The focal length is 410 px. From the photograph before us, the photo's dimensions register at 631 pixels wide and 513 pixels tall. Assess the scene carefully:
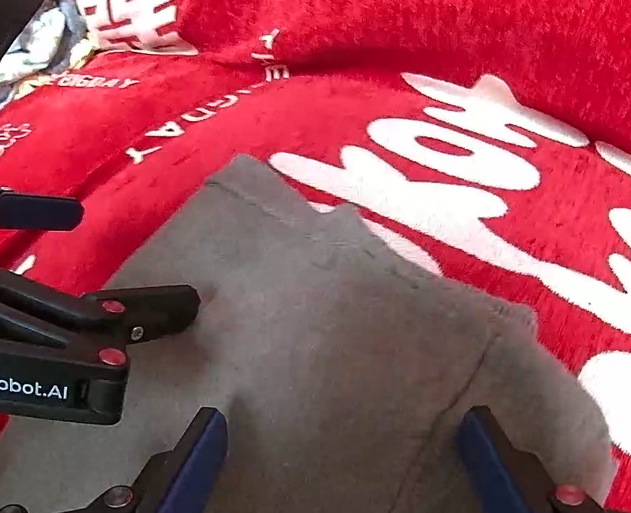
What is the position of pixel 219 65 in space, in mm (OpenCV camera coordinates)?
(-131, -259, 502)

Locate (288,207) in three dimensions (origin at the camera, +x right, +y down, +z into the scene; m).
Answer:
(-0.014, -0.024, 0.205)

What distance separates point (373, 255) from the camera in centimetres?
17.8

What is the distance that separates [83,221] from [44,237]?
0.05m

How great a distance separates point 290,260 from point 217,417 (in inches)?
3.39

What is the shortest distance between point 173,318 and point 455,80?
0.32 metres

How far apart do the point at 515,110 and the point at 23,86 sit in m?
0.79

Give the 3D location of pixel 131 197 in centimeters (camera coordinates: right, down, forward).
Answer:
(-14.5, -4.9, 30.0)

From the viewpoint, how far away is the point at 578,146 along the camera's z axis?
11.74 inches

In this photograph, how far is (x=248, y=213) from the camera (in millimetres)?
197

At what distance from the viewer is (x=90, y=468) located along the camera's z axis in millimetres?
121

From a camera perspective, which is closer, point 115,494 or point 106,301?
point 115,494

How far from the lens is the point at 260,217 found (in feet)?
0.65

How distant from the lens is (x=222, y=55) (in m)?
0.49

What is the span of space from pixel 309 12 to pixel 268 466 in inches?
15.39

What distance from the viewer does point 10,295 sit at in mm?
94

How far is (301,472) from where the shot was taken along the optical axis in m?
0.12

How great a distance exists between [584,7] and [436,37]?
0.421 ft

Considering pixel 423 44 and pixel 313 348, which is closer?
pixel 313 348

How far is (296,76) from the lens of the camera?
1.472 feet

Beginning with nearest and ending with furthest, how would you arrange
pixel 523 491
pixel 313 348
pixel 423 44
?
pixel 523 491 → pixel 313 348 → pixel 423 44

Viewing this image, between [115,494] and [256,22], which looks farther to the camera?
[256,22]

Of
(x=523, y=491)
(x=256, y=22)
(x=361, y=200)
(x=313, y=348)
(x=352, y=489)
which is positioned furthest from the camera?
(x=256, y=22)
